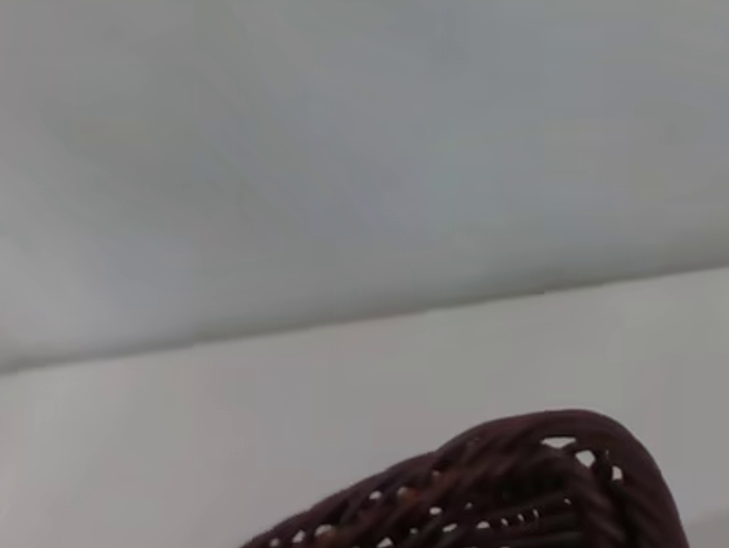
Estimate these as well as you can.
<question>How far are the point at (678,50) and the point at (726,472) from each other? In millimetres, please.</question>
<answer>148 mm</answer>
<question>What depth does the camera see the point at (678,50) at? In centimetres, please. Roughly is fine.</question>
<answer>38 cm</answer>
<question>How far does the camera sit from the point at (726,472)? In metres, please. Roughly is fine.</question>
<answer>0.38 m</answer>
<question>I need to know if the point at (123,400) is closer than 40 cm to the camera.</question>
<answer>nope</answer>
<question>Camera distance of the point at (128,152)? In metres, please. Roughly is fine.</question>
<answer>0.49 m</answer>
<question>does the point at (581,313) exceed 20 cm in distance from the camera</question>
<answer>yep</answer>
